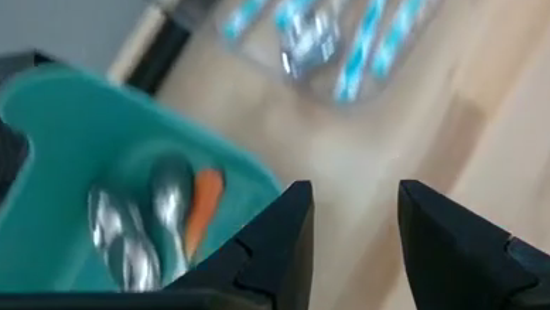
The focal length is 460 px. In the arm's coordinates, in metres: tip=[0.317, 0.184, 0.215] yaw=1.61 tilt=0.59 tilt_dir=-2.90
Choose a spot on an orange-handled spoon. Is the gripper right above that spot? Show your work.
Orange-handled spoon: pixel (211, 176)
Spot straight below the gripper: (371, 220)
Error right in the picture ~ -0.115 m
Error up in the picture ~ 0.032 m
Picture right, in the arm's axes = (cos(yaw), sin(yaw)) = (cos(1.61), sin(1.61)) = (-0.039, 0.999)
Picture up, in the arm's axes = (-sin(yaw), cos(yaw)) = (-0.999, -0.039)
Move = error right * picture right + error up * picture up = -0.115 * (-0.039, 0.999) + 0.032 * (-0.999, -0.039) = (-0.027, -0.116) m
Target = tip + move = (0.317, 0.184) + (-0.027, -0.116) = (0.290, 0.068) m
Distance to move = sqrt((-0.027)**2 + (-0.116)**2) = 0.119 m
Lined up (within 0.02 m)? 0.119 >= 0.02, so no
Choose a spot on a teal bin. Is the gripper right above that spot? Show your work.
Teal bin: pixel (94, 125)
Spot straight below the gripper: (371, 220)
Error right in the picture ~ -0.175 m
Error up in the picture ~ 0.060 m
Picture right, in the arm's axes = (cos(yaw), sin(yaw)) = (cos(1.61), sin(1.61)) = (-0.039, 0.999)
Picture up, in the arm's axes = (-sin(yaw), cos(yaw)) = (-0.999, -0.039)
Move = error right * picture right + error up * picture up = -0.175 * (-0.039, 0.999) + 0.060 * (-0.999, -0.039) = (-0.053, -0.177) m
Target = tip + move = (0.317, 0.184) + (-0.053, -0.177) = (0.264, 0.007) m
Distance to move = sqrt((-0.053)**2 + (-0.177)**2) = 0.185 m
Lined up (within 0.02 m)? 0.185 >= 0.02, so no
